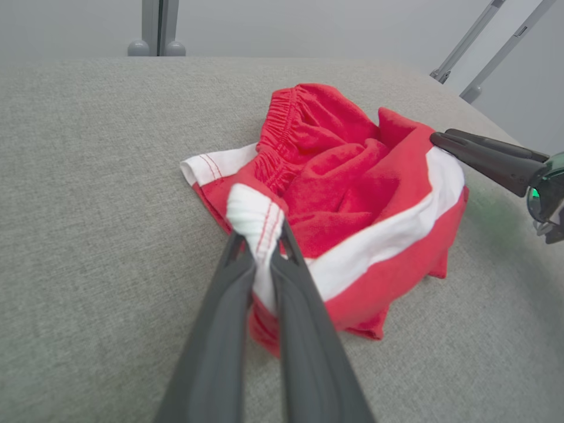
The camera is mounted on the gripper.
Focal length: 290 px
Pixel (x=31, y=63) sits 21 cm from the camera.
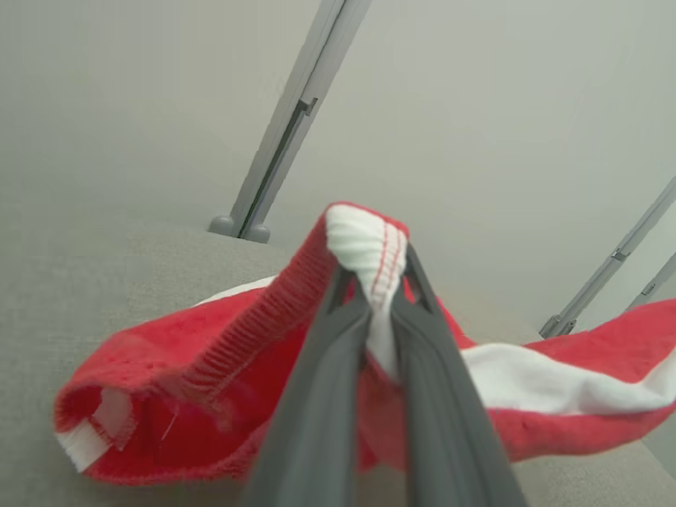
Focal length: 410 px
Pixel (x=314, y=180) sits 76 cm from the camera.
